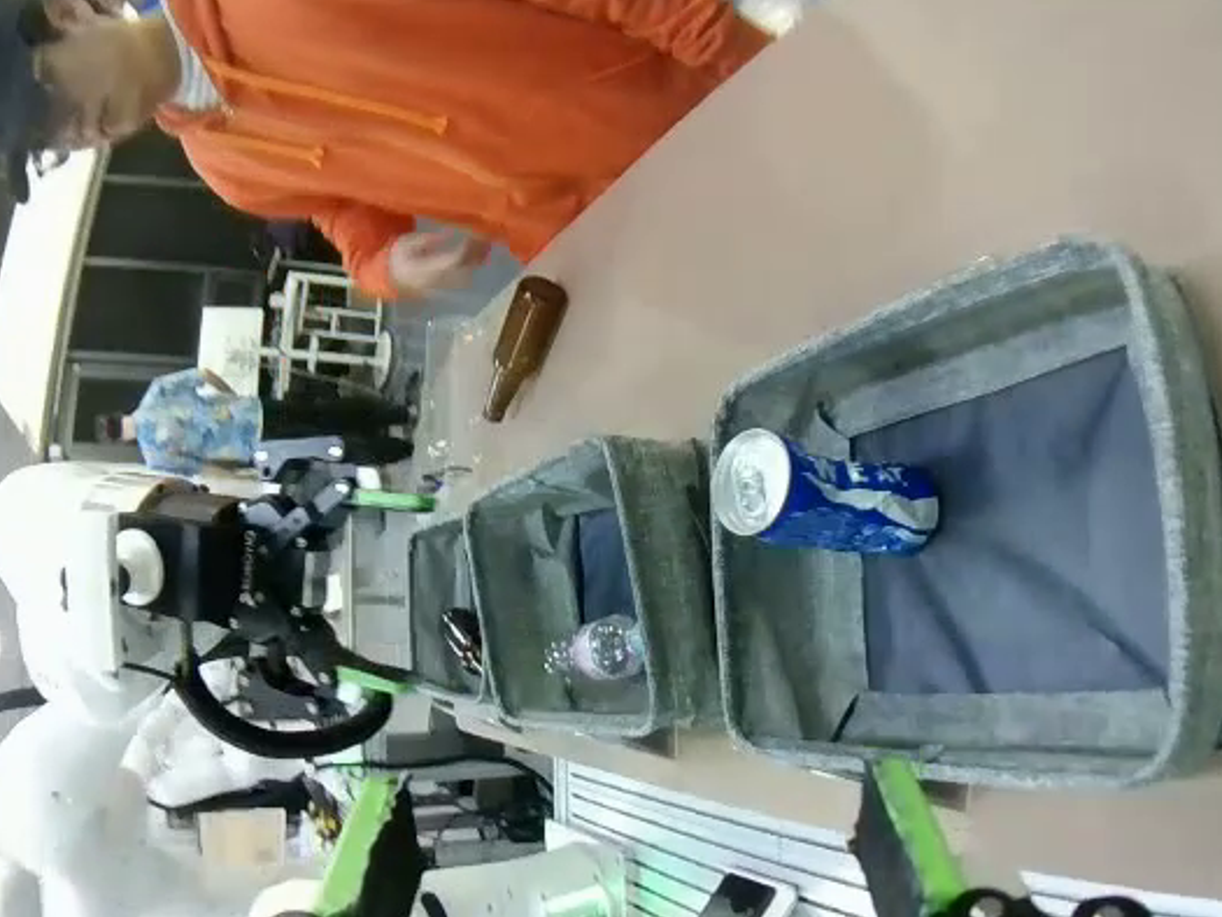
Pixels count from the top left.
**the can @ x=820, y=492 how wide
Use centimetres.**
I'd put it at 4.6 cm.

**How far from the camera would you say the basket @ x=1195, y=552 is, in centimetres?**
Close to 26.0 cm.

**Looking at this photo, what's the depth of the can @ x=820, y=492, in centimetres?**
About 39.3 cm.

